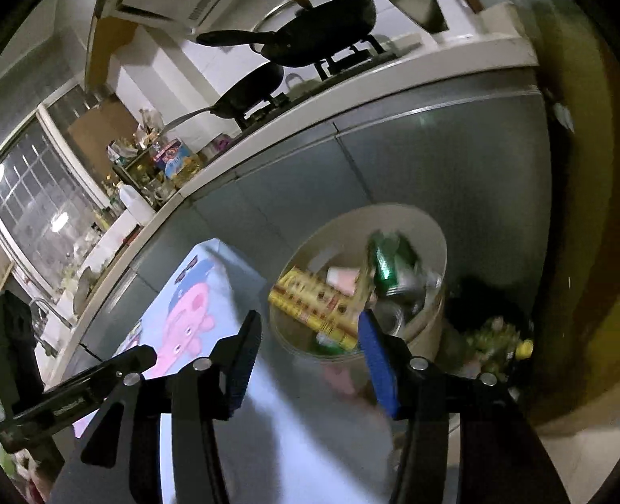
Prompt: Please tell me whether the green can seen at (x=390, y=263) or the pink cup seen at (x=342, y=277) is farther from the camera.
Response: The pink cup

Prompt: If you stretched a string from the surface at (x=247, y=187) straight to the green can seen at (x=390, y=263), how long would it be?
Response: 21.1 in

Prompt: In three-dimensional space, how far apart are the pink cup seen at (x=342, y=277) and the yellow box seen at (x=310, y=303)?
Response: 2.7 in

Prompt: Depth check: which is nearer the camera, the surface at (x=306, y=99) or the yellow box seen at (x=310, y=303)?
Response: The yellow box seen at (x=310, y=303)

